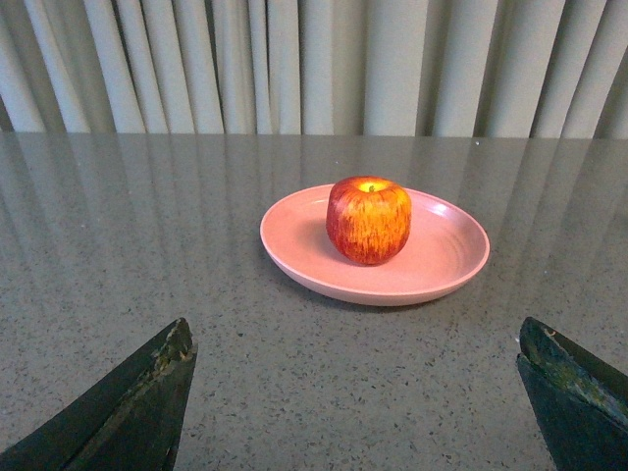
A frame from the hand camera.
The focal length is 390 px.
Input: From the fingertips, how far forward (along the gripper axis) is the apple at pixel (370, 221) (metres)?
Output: The along-axis distance from the fingertips to the apple at pixel (370, 221) works out to 0.187 m.
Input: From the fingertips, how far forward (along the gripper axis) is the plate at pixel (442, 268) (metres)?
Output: The along-axis distance from the fingertips to the plate at pixel (442, 268) works out to 0.196 m.
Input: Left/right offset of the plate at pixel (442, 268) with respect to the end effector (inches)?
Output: The lateral move that lines the hand up with the plate at pixel (442, 268) is 3.9 in to the right.
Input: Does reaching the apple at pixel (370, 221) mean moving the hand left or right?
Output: To reach the apple at pixel (370, 221), the hand has to go right.
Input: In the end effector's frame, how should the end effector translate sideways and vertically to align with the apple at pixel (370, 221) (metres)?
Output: The alignment correction needed for the apple at pixel (370, 221) in gripper coordinates is 0.034 m to the right and 0.066 m down.
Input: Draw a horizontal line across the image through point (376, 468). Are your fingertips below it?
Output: No.
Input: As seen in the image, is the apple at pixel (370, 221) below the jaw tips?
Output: No.
